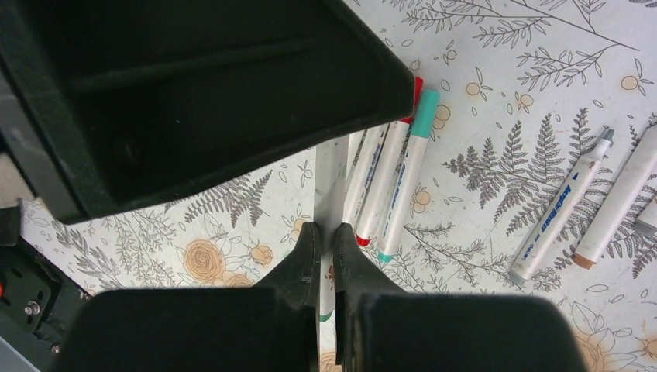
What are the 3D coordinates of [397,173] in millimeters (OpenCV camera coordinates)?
(47, -12, 239)

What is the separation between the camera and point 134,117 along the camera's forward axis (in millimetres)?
68

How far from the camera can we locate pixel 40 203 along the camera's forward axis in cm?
32.6

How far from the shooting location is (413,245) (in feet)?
0.81

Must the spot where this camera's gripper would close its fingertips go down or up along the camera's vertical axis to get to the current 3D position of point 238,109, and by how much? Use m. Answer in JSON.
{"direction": "up", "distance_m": 0.037}

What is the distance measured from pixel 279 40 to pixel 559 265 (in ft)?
0.79

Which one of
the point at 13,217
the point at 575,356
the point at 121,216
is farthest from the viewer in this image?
the point at 13,217

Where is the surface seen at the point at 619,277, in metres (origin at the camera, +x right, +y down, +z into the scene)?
(0.188, 0.057, 0.217)

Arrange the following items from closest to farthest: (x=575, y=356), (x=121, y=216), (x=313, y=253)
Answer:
(x=575, y=356)
(x=313, y=253)
(x=121, y=216)

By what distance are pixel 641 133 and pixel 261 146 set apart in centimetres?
24.0

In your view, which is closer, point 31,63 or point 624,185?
point 31,63

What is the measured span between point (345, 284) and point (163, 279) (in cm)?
28.0

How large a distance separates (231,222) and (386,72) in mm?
221

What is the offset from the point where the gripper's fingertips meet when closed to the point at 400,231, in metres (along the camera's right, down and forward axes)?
(0.050, 0.011, 0.090)

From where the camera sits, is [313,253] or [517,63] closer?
[313,253]

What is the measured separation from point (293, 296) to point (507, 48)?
0.707ft

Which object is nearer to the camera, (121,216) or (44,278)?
(121,216)

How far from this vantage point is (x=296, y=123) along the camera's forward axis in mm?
84

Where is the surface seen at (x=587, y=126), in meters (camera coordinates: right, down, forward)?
(0.160, -0.040, 0.207)

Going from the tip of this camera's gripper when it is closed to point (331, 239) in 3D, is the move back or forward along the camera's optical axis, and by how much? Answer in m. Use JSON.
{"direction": "back", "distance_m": 0.024}

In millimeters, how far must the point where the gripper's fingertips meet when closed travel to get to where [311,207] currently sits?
111

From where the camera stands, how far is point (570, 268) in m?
0.22

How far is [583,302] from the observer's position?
224 millimetres

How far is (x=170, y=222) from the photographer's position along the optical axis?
29.3cm

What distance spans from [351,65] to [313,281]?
0.06 m

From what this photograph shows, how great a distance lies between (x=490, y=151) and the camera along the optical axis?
22.3cm

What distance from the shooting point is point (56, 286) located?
0.33m
